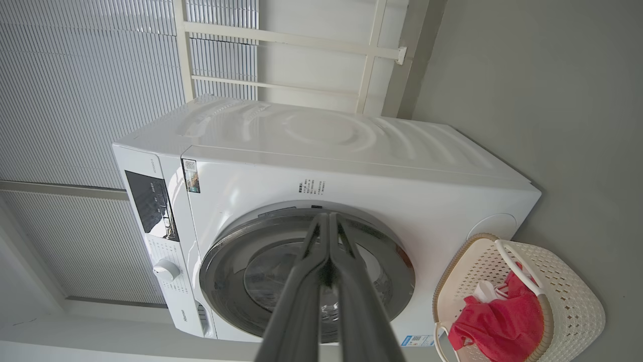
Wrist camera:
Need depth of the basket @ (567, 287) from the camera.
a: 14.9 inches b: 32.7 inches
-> a: 14.9 inches
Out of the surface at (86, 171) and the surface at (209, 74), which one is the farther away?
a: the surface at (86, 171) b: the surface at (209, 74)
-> a: the surface at (86, 171)
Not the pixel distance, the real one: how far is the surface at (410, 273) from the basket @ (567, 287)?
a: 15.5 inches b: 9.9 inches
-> b: 9.9 inches
